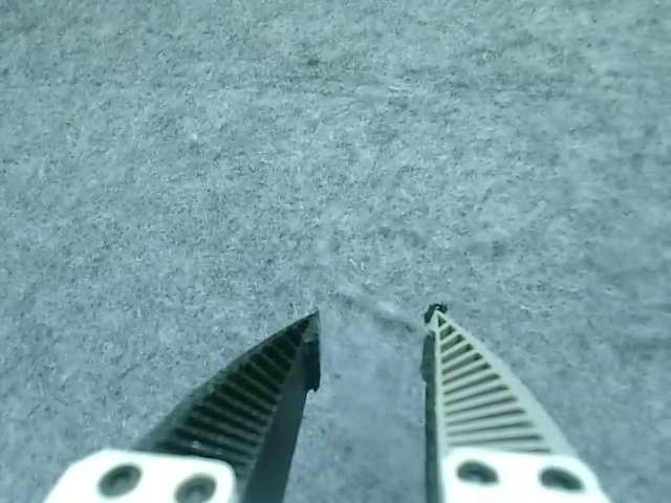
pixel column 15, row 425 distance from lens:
20 cm
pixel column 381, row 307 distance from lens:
16 cm
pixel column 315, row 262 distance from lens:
18 cm
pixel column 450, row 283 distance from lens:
16 cm
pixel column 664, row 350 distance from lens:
13 cm
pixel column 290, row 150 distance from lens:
20 cm
